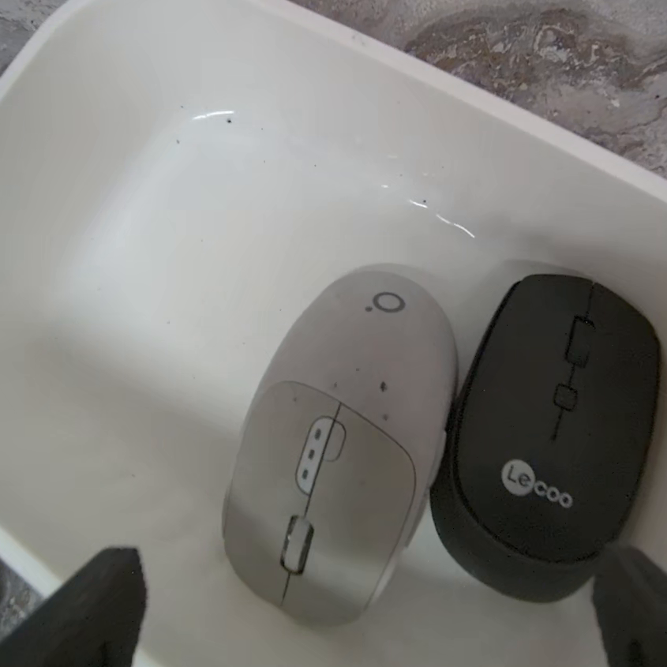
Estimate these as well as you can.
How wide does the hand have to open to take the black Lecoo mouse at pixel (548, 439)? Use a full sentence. To fit around the black Lecoo mouse at pixel (548, 439), the fingers should spread 6.0 centimeters.
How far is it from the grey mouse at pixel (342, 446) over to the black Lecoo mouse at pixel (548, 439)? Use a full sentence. Between the grey mouse at pixel (342, 446) and the black Lecoo mouse at pixel (548, 439), the distance is 6.3 centimeters.
